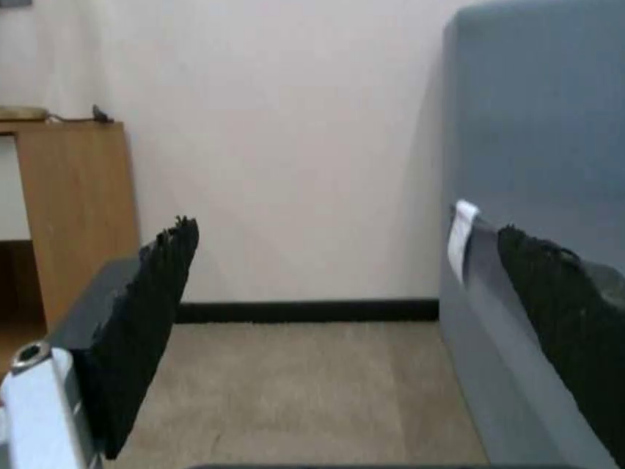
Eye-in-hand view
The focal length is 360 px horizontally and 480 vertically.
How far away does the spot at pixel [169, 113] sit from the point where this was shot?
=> 956 millimeters
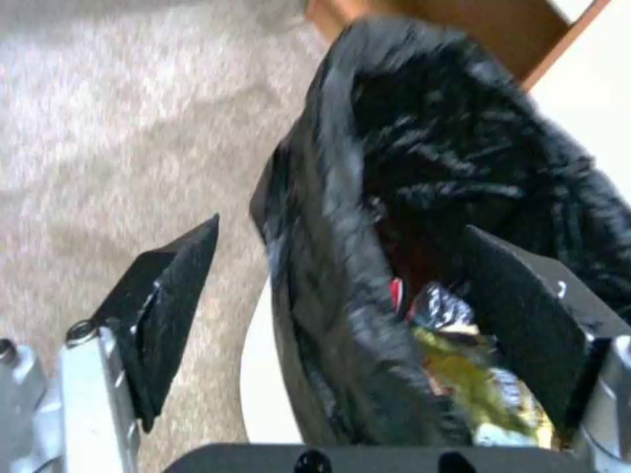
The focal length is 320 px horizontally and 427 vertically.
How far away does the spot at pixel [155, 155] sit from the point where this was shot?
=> 400 millimeters
